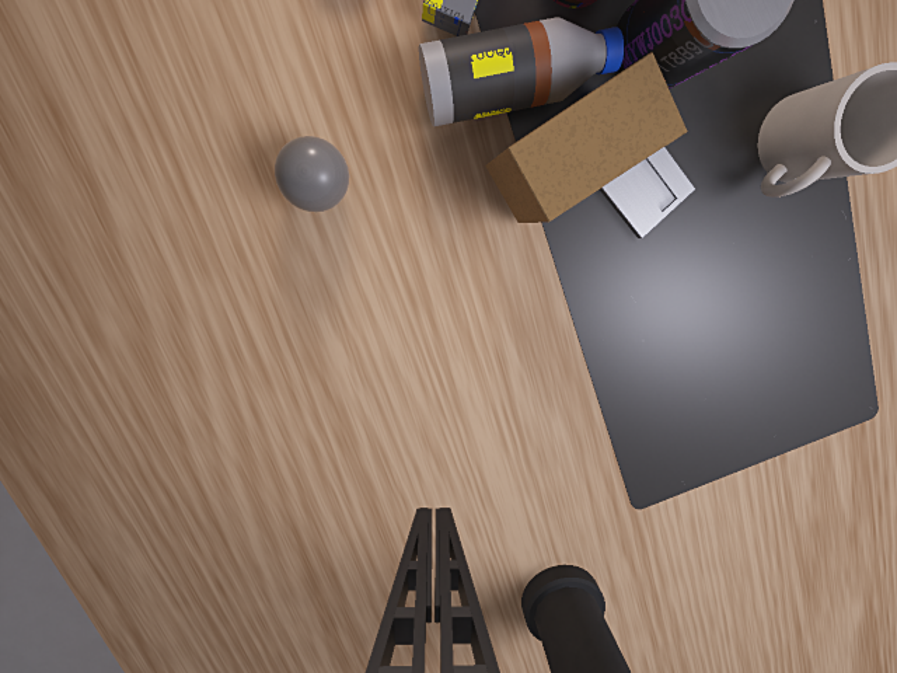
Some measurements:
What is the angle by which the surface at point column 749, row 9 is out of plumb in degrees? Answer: 90°.
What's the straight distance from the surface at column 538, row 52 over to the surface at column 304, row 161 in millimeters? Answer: 186 mm.
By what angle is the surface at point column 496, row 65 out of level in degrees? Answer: 4°.
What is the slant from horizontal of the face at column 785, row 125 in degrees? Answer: 90°.
